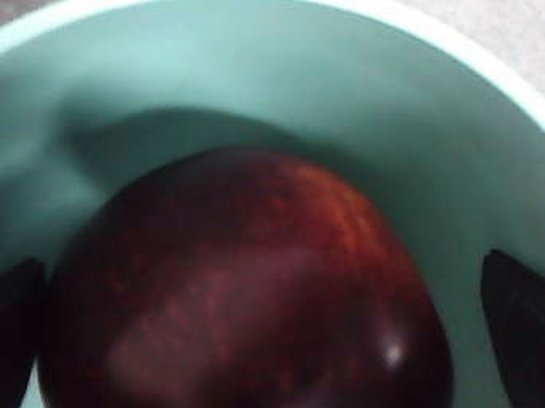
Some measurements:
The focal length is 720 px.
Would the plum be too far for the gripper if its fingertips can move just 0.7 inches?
Yep
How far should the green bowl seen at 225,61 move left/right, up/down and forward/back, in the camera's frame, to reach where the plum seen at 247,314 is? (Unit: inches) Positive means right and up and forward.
+0.2, -1.4, -1.1
